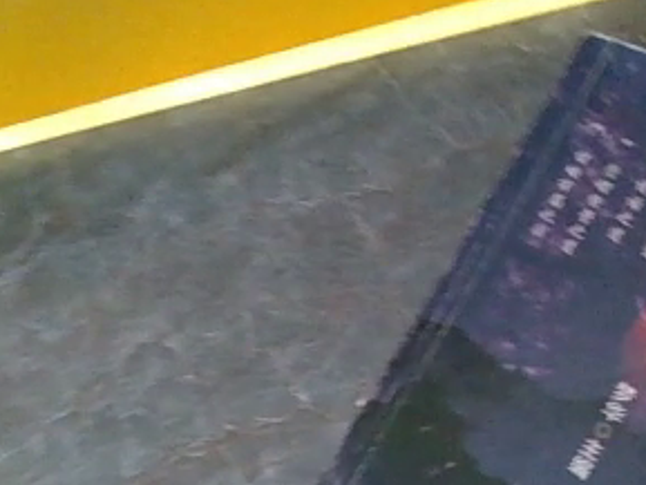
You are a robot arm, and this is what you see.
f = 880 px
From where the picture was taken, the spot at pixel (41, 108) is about 0.30 metres away.
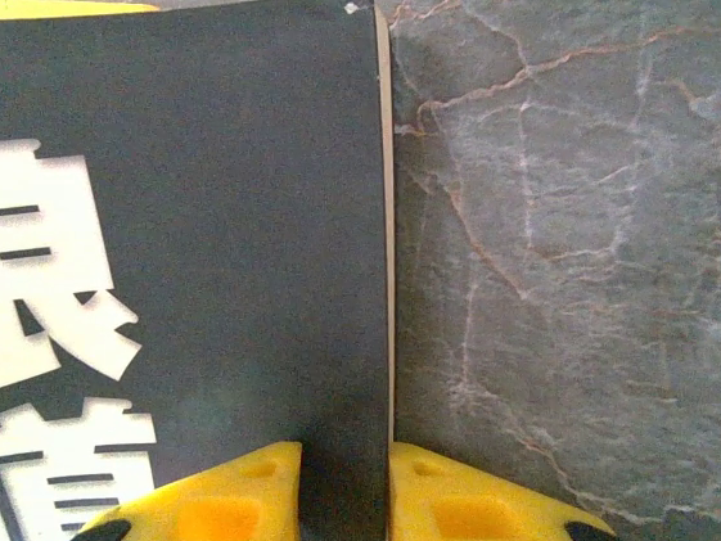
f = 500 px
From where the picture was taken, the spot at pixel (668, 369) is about 0.07 metres away.
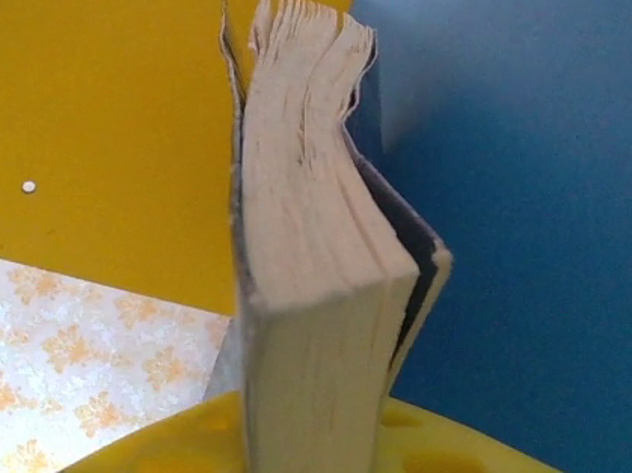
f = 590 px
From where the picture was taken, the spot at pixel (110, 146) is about 0.29 metres away.
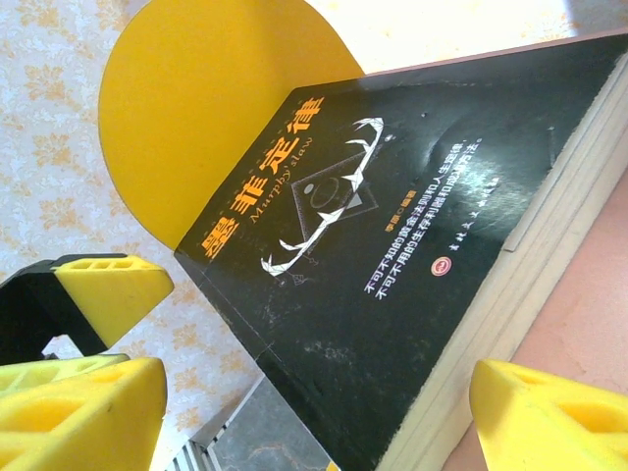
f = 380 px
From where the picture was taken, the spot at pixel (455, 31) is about 0.47 metres away.
